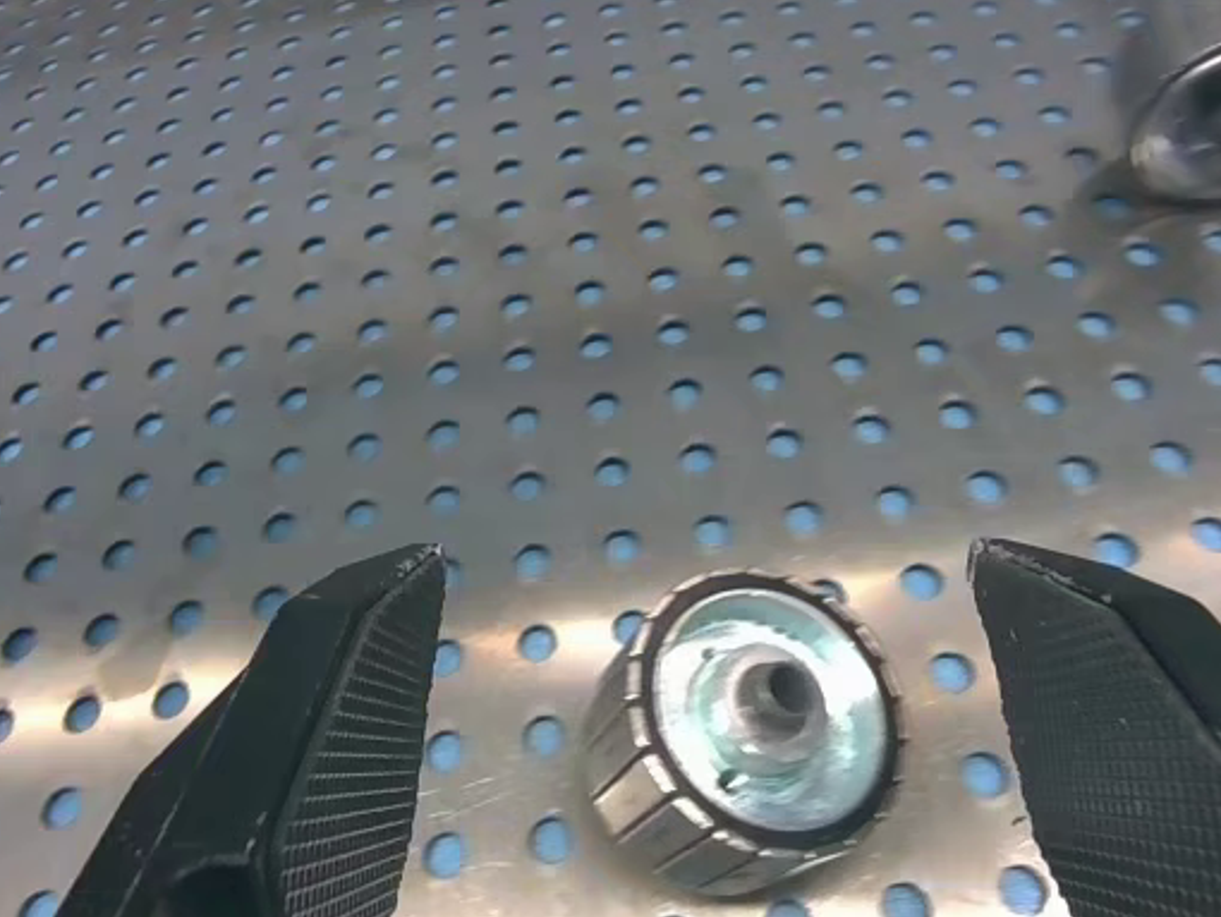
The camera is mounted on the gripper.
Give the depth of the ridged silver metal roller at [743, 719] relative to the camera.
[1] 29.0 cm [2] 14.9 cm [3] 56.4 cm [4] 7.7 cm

2

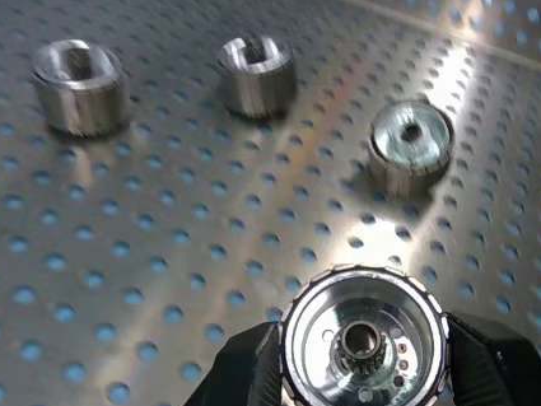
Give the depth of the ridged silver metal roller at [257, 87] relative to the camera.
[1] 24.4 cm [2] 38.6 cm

1

